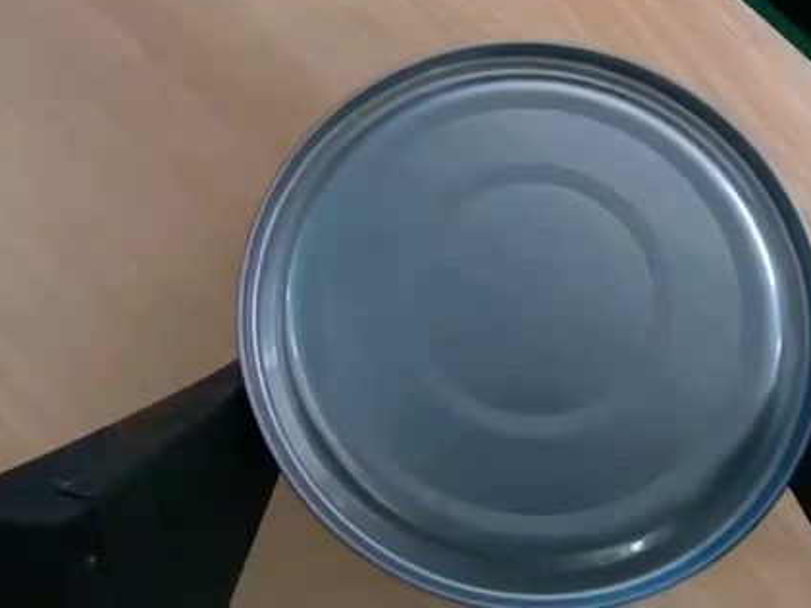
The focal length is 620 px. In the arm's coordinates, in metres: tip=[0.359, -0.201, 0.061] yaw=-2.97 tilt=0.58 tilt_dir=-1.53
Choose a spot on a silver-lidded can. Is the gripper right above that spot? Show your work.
Silver-lidded can: at (530, 308)
Spot straight below the gripper: (525, 369)
Gap right in the picture ≈ -0.003 m
Gap up in the picture ≈ 0.008 m
Picture right, in the arm's axes = (cos(yaw), sin(yaw)) = (cos(-2.97), sin(-2.97)) = (-0.985, -0.171)
Picture up, in the arm's axes = (-sin(yaw), cos(yaw)) = (0.171, -0.985)
Move = gap right · picture right + gap up · picture up = -0.003 · (-0.985, -0.171) + 0.008 · (0.171, -0.985) = (0.004, -0.007) m
Target = tip + move = (0.359, -0.201) + (0.004, -0.007) = (0.363, -0.208) m
Length of the move = √(0.004² + (-0.007)²) = 0.008 m
Lined up (within 0.02 m)? 0.008 < 0.02, so yes
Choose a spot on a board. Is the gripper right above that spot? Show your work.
Board: at (37, 108)
Spot straight below the gripper: (525, 369)
Gap right in the picture ≈ -0.101 m
Gap up in the picture ≈ 0.055 m
Picture right, in the arm's axes = (cos(yaw), sin(yaw)) = (cos(-2.97), sin(-2.97)) = (-0.985, -0.171)
Picture up, in the arm's axes = (-sin(yaw), cos(yaw)) = (0.171, -0.985)
Move = gap right · picture right + gap up · picture up = -0.101 · (-0.985, -0.171) + 0.055 · (0.171, -0.985) = (0.109, -0.037) m
Target = tip + move = (0.359, -0.201) + (0.109, -0.037) = (0.468, -0.238) m
Length of the move = √(0.109² + (-0.037)²) = 0.115 m
Lined up (within 0.02 m)? 0.115 ≥ 0.02, so no
